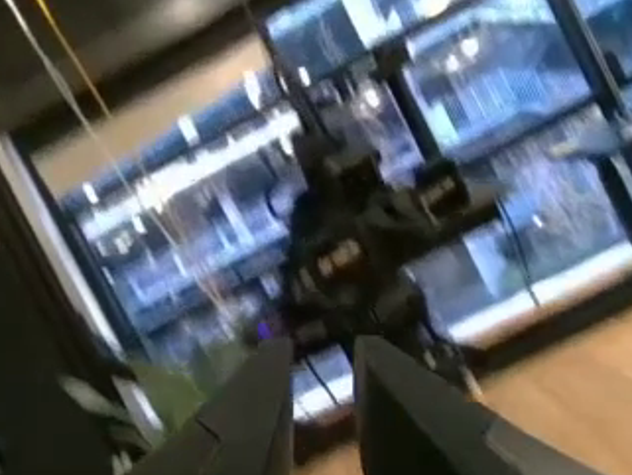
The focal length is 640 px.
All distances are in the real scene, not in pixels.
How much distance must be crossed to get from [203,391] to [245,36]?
3.188 metres

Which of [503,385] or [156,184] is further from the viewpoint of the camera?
[156,184]

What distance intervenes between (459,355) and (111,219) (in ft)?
10.397

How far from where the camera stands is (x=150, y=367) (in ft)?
1.747

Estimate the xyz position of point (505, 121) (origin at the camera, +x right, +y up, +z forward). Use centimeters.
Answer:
(100.8, 62.1, 354.8)

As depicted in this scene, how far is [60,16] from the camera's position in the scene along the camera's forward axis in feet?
11.325

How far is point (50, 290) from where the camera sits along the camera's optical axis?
726mm

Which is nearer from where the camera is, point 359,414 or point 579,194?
point 359,414

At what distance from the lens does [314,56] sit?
353.8 centimetres

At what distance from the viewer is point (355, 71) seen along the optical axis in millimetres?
3242

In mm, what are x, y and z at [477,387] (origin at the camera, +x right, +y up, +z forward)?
(185, -174, 753)

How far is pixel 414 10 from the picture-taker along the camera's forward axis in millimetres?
3497

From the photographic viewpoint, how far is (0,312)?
1.743m

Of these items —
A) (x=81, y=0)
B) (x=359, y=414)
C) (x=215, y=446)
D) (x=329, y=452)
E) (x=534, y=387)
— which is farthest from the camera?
(x=81, y=0)

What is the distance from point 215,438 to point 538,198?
3.638 meters

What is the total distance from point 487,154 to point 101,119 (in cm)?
214.2

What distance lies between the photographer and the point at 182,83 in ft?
11.561

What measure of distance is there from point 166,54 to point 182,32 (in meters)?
0.154

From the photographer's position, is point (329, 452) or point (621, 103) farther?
point (621, 103)

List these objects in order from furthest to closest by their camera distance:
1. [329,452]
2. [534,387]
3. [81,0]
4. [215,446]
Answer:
[81,0] > [329,452] > [534,387] > [215,446]

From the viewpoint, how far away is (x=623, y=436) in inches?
20.86

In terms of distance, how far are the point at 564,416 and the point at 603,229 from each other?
316.1 cm

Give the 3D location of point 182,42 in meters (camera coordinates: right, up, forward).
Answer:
(-0.734, 1.062, 3.491)
